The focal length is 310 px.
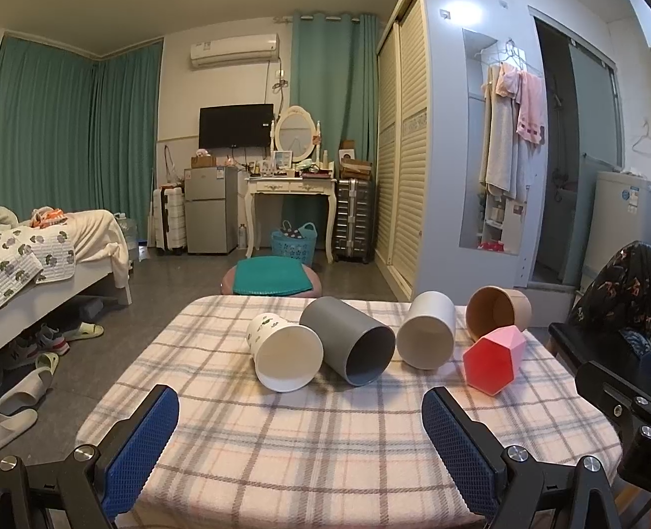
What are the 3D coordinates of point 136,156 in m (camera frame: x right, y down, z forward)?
(-2.064, -1.286, 2.838)

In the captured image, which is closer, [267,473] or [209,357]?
[267,473]

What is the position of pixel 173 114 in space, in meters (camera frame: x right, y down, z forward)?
(-1.548, -1.655, 2.705)

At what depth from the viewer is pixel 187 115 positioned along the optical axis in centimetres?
270.4

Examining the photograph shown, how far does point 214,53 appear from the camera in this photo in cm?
239.1

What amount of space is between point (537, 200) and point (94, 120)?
4283mm

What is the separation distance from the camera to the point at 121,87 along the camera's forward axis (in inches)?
101.51

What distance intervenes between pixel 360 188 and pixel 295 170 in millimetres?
578

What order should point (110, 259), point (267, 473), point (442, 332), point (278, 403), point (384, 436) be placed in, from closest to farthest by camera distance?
point (267, 473), point (384, 436), point (278, 403), point (442, 332), point (110, 259)

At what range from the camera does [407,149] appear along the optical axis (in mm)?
1828

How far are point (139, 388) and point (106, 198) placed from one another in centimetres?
371.1

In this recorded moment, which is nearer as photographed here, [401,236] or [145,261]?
[401,236]

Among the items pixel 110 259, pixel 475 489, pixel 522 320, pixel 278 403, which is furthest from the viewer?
pixel 110 259

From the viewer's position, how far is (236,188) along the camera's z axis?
2.792 m

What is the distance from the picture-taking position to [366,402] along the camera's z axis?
0.926 feet

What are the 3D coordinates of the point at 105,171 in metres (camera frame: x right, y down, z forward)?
(-2.547, -1.201, 2.854)

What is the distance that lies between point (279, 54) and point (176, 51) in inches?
46.09

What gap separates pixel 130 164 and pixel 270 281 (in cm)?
319.9

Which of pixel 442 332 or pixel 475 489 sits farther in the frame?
pixel 442 332

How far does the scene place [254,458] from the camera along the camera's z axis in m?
0.204

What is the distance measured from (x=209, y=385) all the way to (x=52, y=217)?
1.546 meters

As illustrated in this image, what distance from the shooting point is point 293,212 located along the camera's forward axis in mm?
2770

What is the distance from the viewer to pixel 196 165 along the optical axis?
2.508 m
